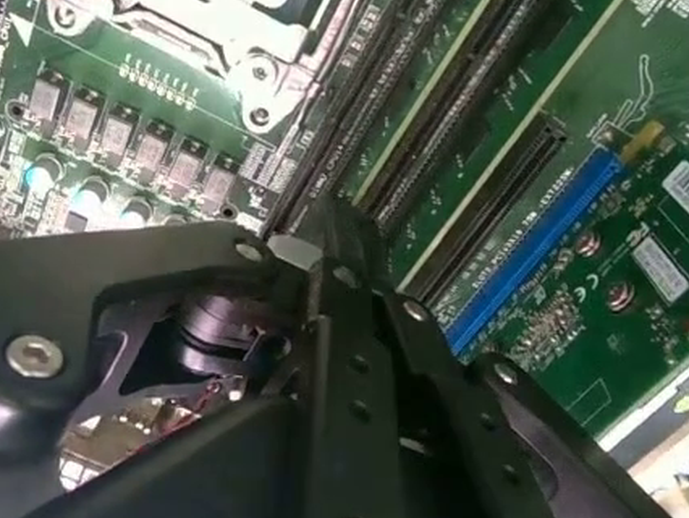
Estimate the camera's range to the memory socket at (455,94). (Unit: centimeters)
16.8

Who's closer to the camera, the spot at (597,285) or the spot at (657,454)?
spot at (597,285)

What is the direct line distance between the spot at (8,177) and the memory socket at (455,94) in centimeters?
13.1

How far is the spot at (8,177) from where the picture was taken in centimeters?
18.5

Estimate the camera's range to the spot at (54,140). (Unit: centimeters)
17.8

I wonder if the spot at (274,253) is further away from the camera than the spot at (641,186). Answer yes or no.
No

